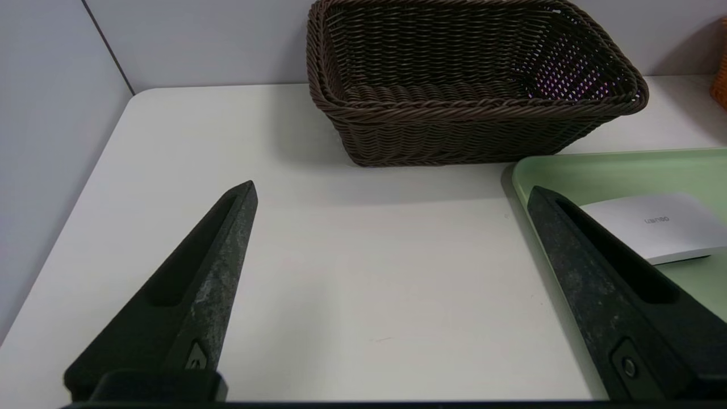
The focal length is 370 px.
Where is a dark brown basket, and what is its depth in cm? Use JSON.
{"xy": [471, 119], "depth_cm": 29.8}
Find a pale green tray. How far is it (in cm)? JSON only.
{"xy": [613, 170], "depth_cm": 38.7}
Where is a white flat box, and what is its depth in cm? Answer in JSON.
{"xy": [658, 224], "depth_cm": 30.2}
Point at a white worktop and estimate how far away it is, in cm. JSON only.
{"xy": [363, 273], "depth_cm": 30.7}
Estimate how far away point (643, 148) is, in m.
0.42
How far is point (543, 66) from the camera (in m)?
0.43
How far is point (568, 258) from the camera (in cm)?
9.8
